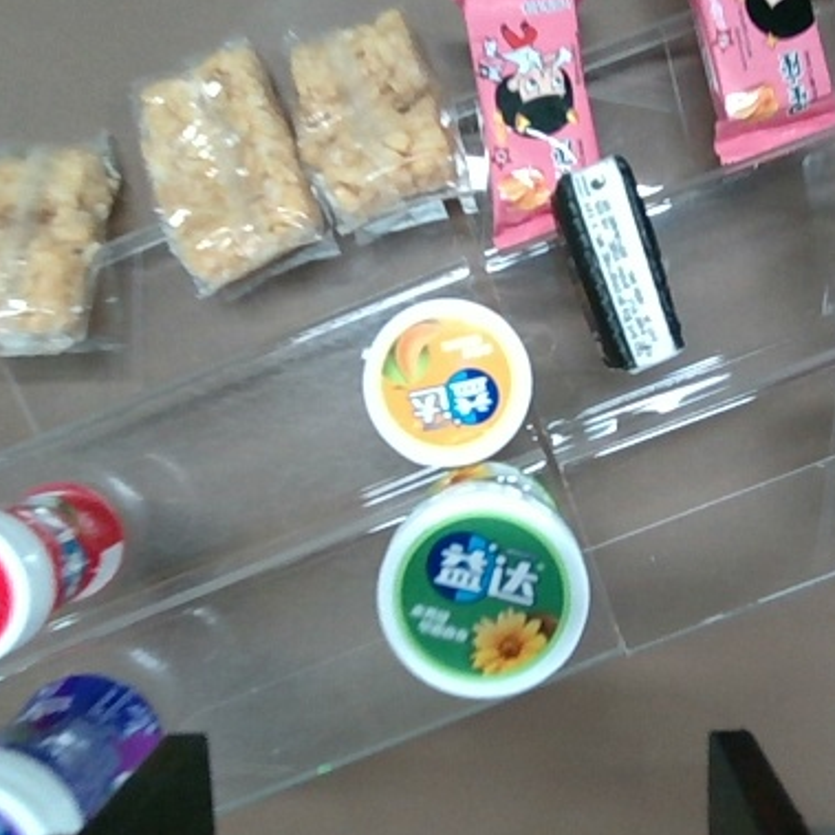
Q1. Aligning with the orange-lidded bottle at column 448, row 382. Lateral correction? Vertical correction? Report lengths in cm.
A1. Left: 1.4 cm / up: 5.9 cm

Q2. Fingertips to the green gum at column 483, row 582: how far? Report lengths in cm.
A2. Roughly 6.6 cm

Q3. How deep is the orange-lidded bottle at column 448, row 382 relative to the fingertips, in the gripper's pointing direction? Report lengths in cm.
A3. Roughly 12.9 cm

